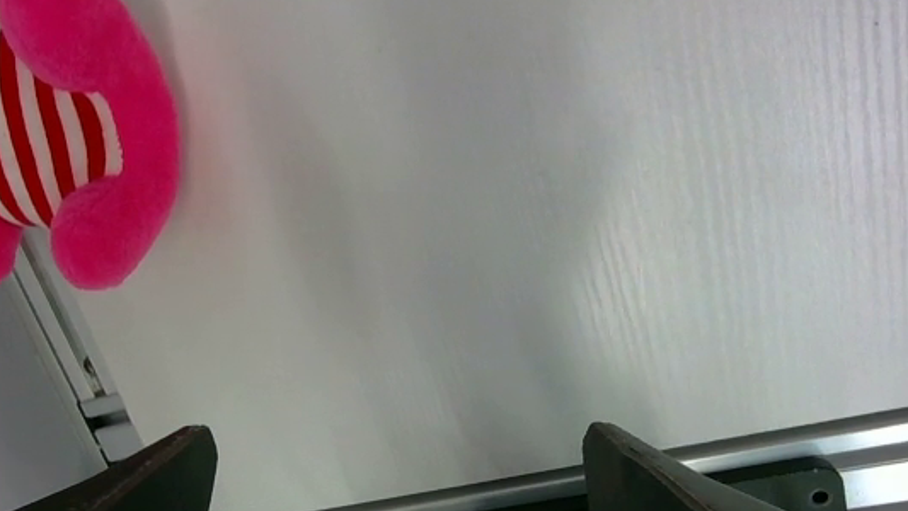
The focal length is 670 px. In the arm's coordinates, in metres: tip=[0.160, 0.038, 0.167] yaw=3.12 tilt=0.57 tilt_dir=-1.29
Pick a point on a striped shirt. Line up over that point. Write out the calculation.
Striped shirt: pixel (11, 142)
Spot straight below the gripper: (467, 286)
Offset right in the image ≈ -0.163 m
Offset up in the image ≈ 0.064 m
Image right, in the arm's axes = (cos(yaw), sin(yaw)) = (cos(3.12), sin(3.12)) = (-1.000, 0.022)
Image up, in the arm's axes = (-sin(yaw), cos(yaw)) = (-0.022, -1.000)
Move = offset right × image right + offset up × image up = -0.163 × (-1.000, 0.022) + 0.064 × (-0.022, -1.000) = (0.162, -0.068) m
New position = tip + move = (0.160, 0.038) + (0.162, -0.068) = (0.322, -0.030) m
Distance to move = √(0.162² + (-0.068)²) = 0.176 m
Lined up before the move (within 0.02 m)? 0.176 ≥ 0.02, so no
